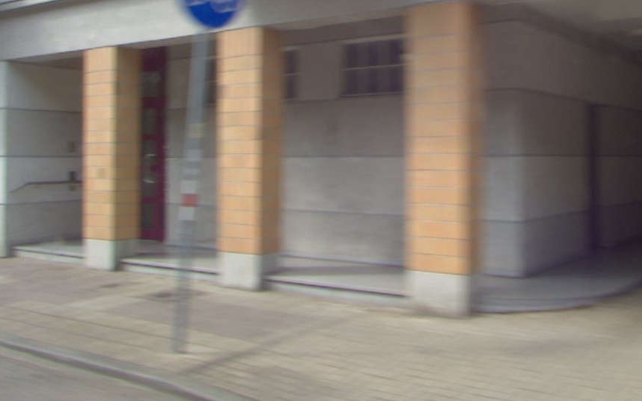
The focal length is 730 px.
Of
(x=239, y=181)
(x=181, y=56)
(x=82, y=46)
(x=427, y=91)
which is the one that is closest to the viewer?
(x=427, y=91)

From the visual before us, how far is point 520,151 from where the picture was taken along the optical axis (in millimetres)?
7564

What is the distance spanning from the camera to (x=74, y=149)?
12.3m

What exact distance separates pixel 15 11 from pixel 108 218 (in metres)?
3.61

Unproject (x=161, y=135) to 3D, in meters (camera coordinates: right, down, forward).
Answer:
(-2.42, -0.98, 11.70)

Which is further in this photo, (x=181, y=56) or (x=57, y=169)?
(x=57, y=169)

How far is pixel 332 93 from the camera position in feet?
30.1

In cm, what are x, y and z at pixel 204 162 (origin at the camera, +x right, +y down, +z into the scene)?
(-163, -53, 1076)

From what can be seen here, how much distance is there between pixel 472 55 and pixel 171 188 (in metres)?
5.96

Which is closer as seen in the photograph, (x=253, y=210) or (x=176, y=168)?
(x=253, y=210)

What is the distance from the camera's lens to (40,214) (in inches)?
472

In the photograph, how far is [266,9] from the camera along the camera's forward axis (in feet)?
26.4

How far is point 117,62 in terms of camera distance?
9849 millimetres

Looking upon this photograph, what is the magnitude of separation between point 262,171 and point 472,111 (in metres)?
2.65

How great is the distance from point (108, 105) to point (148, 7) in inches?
54.7

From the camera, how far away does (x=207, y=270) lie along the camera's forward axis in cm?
891

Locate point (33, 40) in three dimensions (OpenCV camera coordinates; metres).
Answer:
(-4.08, -2.22, 10.97)

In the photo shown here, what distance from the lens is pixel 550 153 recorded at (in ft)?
26.6

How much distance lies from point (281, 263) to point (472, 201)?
2709 mm

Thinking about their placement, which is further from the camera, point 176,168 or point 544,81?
point 176,168

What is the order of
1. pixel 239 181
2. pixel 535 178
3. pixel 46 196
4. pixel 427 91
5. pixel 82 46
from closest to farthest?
1. pixel 427 91
2. pixel 535 178
3. pixel 239 181
4. pixel 82 46
5. pixel 46 196

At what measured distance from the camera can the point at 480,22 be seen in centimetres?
668

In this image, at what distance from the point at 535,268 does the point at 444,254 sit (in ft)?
5.66
